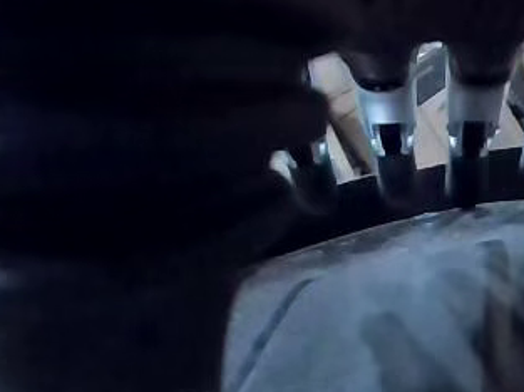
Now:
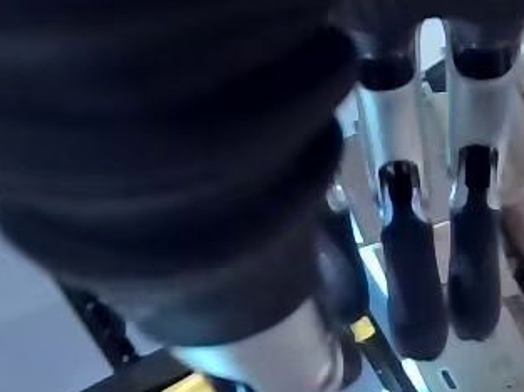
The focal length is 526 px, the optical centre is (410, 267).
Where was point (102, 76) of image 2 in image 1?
on the gripper
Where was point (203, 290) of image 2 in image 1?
on the gripper
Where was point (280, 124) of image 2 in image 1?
on the gripper
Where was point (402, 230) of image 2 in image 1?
moved
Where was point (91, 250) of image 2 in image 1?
on the gripper
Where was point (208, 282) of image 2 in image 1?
on the gripper
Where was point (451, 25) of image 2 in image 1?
on the gripper
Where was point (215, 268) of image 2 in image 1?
on the gripper
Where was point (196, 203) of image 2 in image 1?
on the gripper
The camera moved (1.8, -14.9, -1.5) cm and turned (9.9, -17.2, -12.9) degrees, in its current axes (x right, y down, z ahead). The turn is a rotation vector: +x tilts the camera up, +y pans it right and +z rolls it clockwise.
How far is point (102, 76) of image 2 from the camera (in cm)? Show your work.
Same point in image 1: it moves with the camera, so can't triangulate
Estimated depth ~ 5.0 cm
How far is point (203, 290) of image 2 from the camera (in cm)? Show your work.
Same point in image 1: it moves with the camera, so can't triangulate
Estimated depth ~ 6.9 cm
